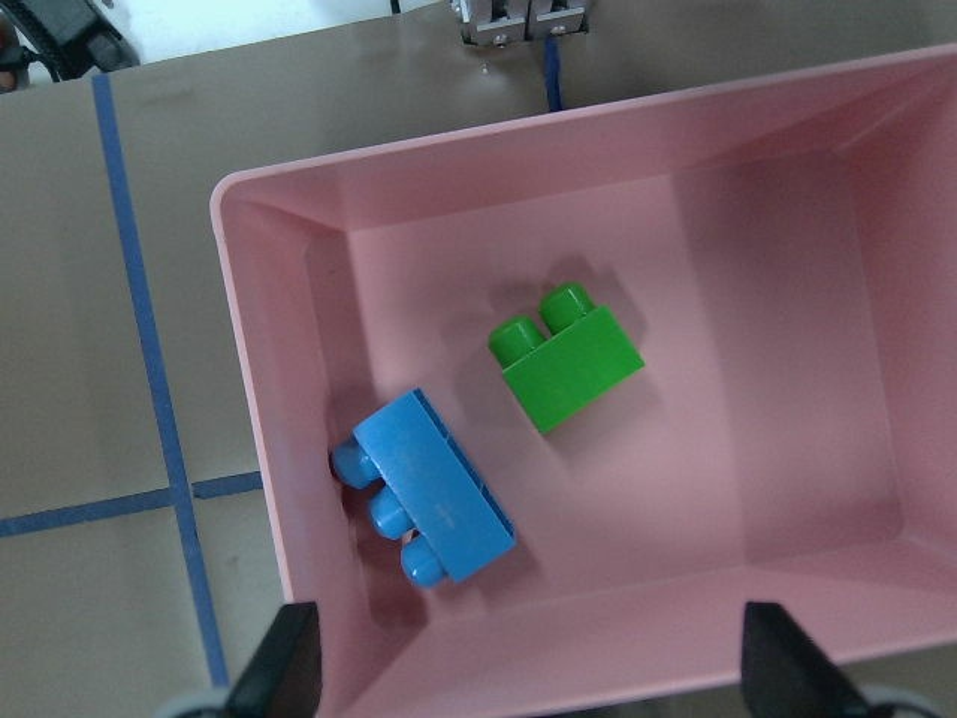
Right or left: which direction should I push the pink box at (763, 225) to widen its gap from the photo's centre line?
right
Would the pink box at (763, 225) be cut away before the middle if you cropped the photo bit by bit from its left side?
no
